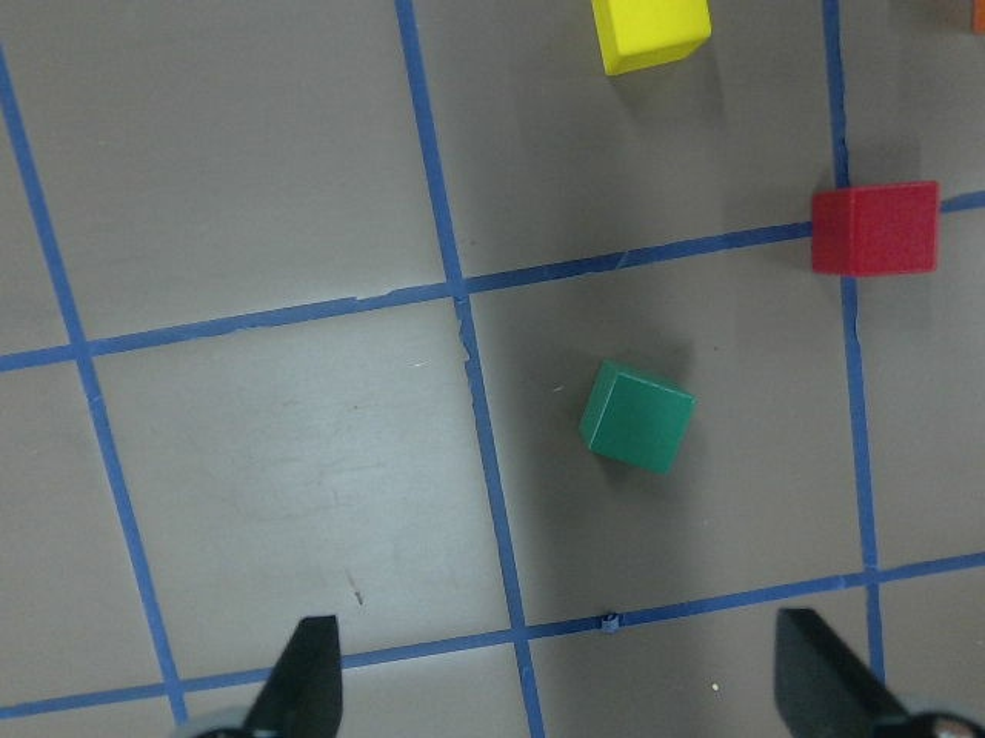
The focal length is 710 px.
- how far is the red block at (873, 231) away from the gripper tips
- 0.328 m, roughly.
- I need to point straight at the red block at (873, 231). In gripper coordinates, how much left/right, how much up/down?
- The sideways and vertical offset from the gripper's axis to the red block at (873, 231) is 0.194 m to the right and 0.110 m up.
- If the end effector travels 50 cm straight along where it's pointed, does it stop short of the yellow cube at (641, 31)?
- no
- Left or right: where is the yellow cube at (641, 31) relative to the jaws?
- Right for the yellow cube at (641, 31).
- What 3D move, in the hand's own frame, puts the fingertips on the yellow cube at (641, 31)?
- It's 0.063 m to the right, 0.212 m up and 0.233 m forward in the gripper's frame.
